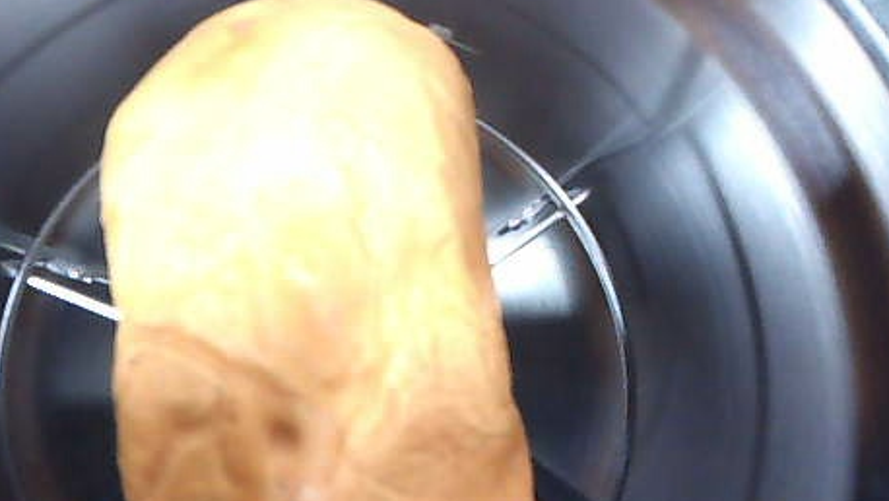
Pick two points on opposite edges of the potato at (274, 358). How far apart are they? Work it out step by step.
Physical size ≈ 4.7 cm
Edge pixels: (116, 384), (499, 323)
Size in the image = √((499 − 116)² + (384 − 323)²) = 388 px
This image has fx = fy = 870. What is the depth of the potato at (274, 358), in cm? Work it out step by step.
Depth = focal length × physical size / size in the image = 870 × 4.7 / 388 = 10.5 cm
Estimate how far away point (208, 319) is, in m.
0.10
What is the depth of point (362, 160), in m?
0.10
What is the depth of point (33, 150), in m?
0.18
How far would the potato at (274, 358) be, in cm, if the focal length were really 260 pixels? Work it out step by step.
Depth = focal length × physical size / size in the image = 260 × 4.7 / 388 = 3.1 cm
